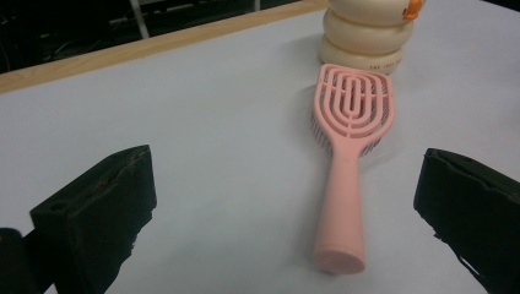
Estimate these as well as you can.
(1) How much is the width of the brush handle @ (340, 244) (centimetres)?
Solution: roughly 2.5 centimetres
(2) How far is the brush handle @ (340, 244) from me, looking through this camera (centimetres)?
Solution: roughly 15.3 centimetres
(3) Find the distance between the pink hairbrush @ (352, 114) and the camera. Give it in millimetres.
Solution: roughly 237 millimetres
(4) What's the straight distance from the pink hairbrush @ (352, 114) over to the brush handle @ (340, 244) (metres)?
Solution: roughly 0.125 metres
